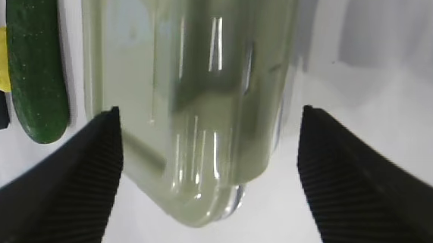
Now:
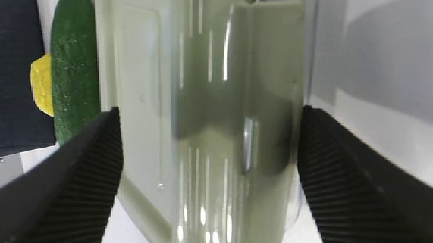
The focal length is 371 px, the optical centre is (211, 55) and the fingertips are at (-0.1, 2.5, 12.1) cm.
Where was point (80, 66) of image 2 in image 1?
[39, 33]
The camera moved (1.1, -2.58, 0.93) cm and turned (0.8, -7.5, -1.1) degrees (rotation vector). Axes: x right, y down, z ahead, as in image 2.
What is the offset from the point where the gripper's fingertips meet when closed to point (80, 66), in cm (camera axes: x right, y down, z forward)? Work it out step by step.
Same point in image 1: (39, 33)
Lens distortion: small
With the camera's turn undone = (39, 33) rotated by (-0.8, 7.5, 1.1) degrees = (95, 36)
Shift in y = 36 - 66 = -30 px
Pixels from centre = 36 - 55 = -19 px
Depth = (focal length × move down - pixels from centre × move ahead) / shift = (371 × (-2.58) - (-19) × 0.93) / (-30) = (-957.18 - (-17.67)) / (-30) = -939.51 / (-30) = 31.3 cm
Right of the camera = (x - centre x) × depth / focal length = (80 - 211) × 31.3 / 371 = -11.1 cm
Down from the camera = (y - centre y) × depth / focal length = (66 - 55) × 31.3 / 371 = 0.9 cm
Offset = (right, down, depth) - fingertips = (-11.1, 0.9, 31.3) - (-0.1, 2.5, 12.1) = (-11.0, -1.6, 19.2) cm
Is that point where the fingertips would close? no
